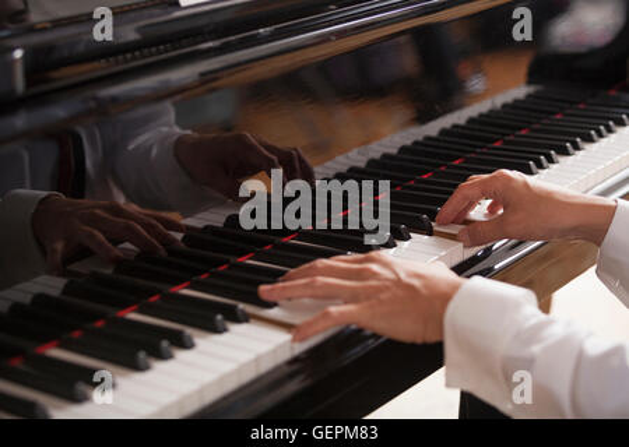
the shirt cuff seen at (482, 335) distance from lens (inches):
45.6
